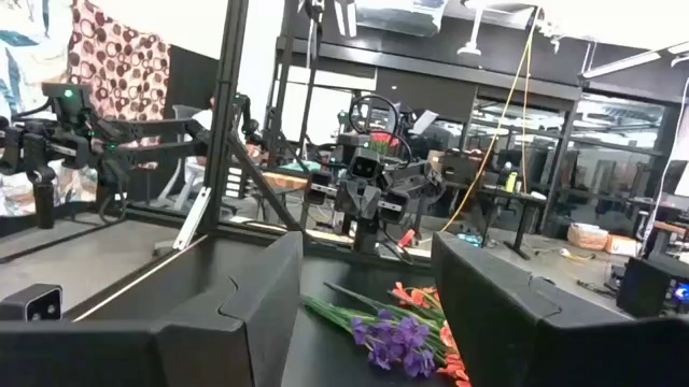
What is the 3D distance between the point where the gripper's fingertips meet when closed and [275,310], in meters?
0.04

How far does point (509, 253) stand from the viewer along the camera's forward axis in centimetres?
400.6

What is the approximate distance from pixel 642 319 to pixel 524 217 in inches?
193.24

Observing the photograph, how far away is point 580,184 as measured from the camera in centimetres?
469.6

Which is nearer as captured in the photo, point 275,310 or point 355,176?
point 275,310

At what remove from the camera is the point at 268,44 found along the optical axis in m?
4.26

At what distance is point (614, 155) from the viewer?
456.9cm

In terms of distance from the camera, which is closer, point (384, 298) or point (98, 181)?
point (384, 298)

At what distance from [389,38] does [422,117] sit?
1226mm

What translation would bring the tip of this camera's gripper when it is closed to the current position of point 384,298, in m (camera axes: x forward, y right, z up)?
(0.518, 0.067, -0.177)

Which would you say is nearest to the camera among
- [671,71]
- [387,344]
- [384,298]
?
[387,344]

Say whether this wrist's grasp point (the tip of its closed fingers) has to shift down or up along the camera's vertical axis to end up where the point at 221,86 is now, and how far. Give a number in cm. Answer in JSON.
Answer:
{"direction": "up", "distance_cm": 24.2}

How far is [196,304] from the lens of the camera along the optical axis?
62 mm

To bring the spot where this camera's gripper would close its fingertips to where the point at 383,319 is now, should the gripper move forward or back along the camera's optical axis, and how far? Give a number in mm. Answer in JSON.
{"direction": "forward", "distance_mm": 361}

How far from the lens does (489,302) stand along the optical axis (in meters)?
0.07

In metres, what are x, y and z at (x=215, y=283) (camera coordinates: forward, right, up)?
(0.568, -0.206, -0.153)

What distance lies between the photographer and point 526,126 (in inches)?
181.29

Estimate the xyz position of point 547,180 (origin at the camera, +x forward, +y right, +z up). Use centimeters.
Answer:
(461.6, 273.7, 13.1)

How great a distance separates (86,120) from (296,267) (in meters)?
0.71

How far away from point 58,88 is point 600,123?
560.8 centimetres

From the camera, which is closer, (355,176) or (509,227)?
(355,176)

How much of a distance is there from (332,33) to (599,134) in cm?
391.3

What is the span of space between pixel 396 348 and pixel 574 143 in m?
5.28

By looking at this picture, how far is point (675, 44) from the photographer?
278.2 centimetres

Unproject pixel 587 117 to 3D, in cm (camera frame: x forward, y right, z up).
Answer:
(458.2, 325.6, 95.8)

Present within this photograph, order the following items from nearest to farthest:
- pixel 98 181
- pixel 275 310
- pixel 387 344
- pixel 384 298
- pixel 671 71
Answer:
pixel 275 310
pixel 387 344
pixel 384 298
pixel 98 181
pixel 671 71

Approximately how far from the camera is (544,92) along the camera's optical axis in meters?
4.49
